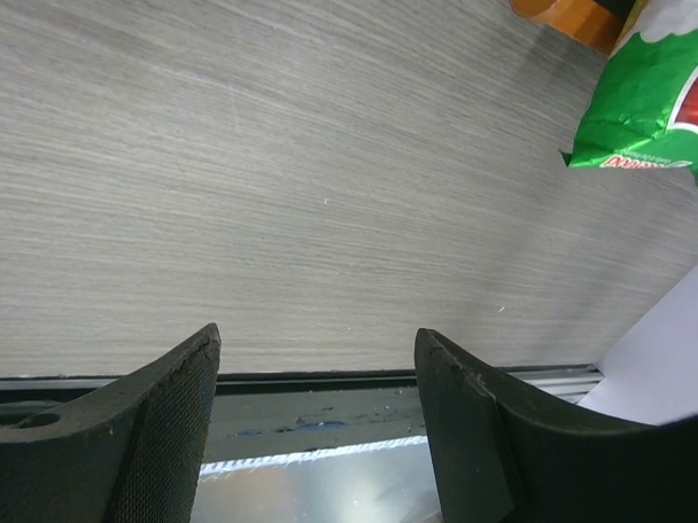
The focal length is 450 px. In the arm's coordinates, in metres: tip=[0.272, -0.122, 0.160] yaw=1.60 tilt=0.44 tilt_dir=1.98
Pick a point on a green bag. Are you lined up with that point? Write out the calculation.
Green bag: pixel (641, 119)
Spot straight below the gripper: (217, 149)
Error right in the picture: about 0.209 m
Error up in the picture: about 0.019 m
Picture right, in the arm's axes = (cos(yaw), sin(yaw)) = (cos(1.60), sin(1.60)) = (-0.029, 1.000)
Picture up, in the arm's axes = (-sin(yaw), cos(yaw)) = (-1.000, -0.029)
Move = error right * picture right + error up * picture up = 0.209 * (-0.029, 1.000) + 0.019 * (-1.000, -0.029) = (-0.025, 0.208) m
New position = tip + move = (0.272, -0.122) + (-0.025, 0.208) = (0.247, 0.086) m
Distance to move = sqrt((-0.025)^2 + 0.208^2) = 0.209 m
Lined up (within 0.02 m)? 0.209 >= 0.02, so no
